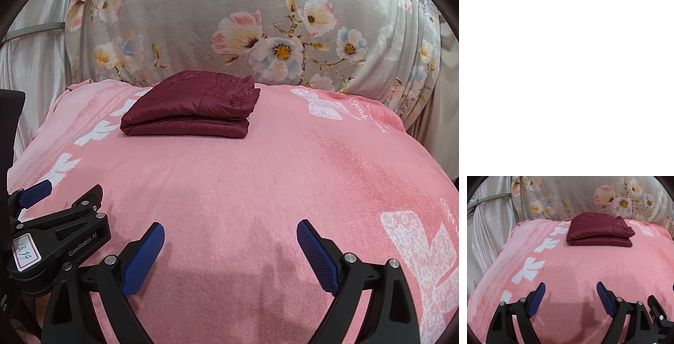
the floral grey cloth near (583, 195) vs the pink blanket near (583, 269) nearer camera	The pink blanket
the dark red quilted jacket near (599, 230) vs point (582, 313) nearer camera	Point (582, 313)
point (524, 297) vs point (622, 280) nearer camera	Point (524, 297)
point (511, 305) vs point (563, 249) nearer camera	Point (511, 305)
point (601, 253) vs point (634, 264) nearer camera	Point (634, 264)
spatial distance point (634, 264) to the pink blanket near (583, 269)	0.147m
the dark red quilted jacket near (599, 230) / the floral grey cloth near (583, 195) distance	0.407m
